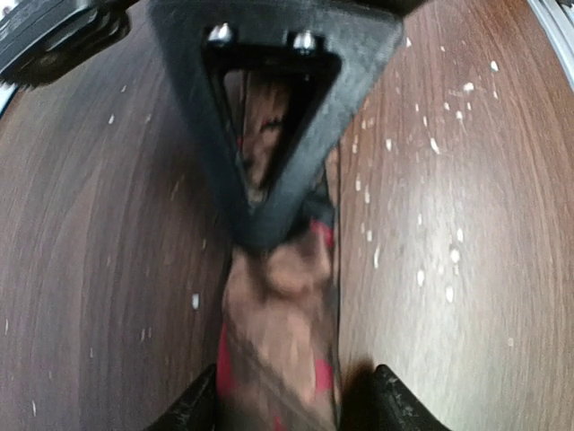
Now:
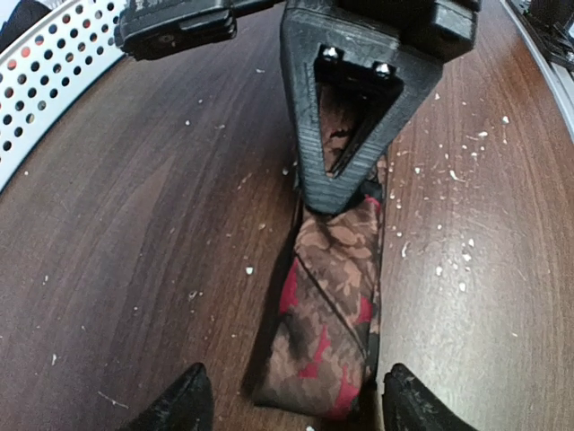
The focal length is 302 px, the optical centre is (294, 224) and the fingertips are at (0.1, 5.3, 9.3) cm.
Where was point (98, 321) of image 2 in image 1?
[61, 369]
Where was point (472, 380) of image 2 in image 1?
[461, 399]
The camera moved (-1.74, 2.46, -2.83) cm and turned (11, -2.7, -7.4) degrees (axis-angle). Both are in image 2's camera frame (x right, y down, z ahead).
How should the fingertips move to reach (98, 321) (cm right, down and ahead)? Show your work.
Same point in image 1: (61, 369)
Lens distortion: too large to triangulate
Estimated depth: about 12.1 cm
Right of the camera: about -9.6 cm
Down from the camera: about 4.7 cm
From the fingertips = (right, down, depth) - fingertips = (-9.6, 4.7, 12.1) - (0.1, 5.3, 9.3) = (-9.7, -0.6, 2.8) cm
Between the fingers? no
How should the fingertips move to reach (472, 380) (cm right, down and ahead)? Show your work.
Same point in image 1: (461, 399)
Lens distortion: too large to triangulate
Estimated depth: about 10.0 cm
Right of the camera: about 7.4 cm
Down from the camera: about 6.5 cm
From the fingertips = (right, down, depth) - fingertips = (7.4, 6.5, 10.0) - (0.1, 5.3, 9.3) = (7.3, 1.2, 0.7) cm
Between the fingers? no
